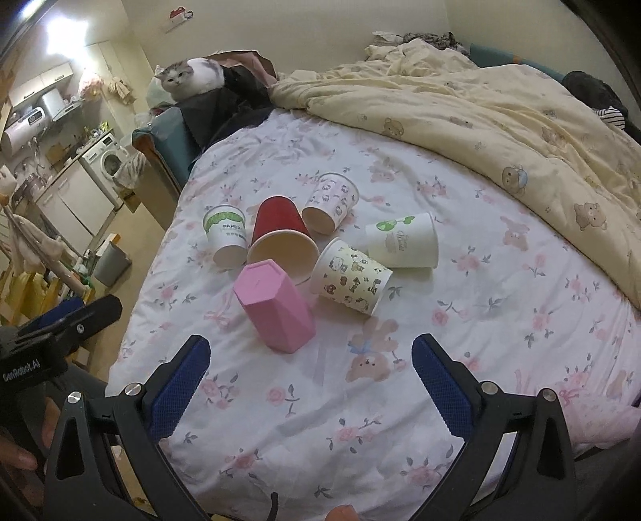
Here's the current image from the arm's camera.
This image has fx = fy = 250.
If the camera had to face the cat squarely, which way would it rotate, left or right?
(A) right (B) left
B

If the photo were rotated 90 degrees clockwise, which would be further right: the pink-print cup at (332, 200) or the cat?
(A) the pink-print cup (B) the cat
B

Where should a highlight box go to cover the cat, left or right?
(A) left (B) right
A

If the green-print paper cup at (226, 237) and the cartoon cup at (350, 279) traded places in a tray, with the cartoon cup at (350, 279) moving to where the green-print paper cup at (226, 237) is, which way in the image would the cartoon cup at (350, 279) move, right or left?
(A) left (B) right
A

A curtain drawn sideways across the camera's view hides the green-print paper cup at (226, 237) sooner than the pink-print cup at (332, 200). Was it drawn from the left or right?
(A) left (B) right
A

